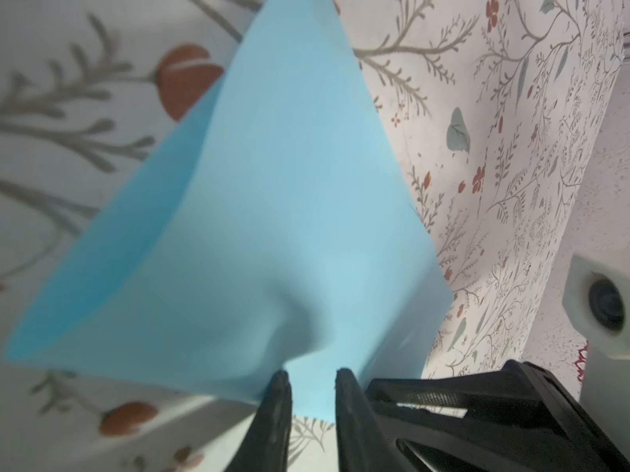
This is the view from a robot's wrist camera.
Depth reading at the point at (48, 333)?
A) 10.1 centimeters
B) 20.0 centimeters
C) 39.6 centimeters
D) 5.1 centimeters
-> D
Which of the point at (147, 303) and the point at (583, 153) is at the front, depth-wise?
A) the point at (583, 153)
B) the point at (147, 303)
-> B
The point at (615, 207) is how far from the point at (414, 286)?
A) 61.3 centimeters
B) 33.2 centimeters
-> A
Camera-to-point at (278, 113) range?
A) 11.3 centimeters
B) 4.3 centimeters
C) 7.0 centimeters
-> C
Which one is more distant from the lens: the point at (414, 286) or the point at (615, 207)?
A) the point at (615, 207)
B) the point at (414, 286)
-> A
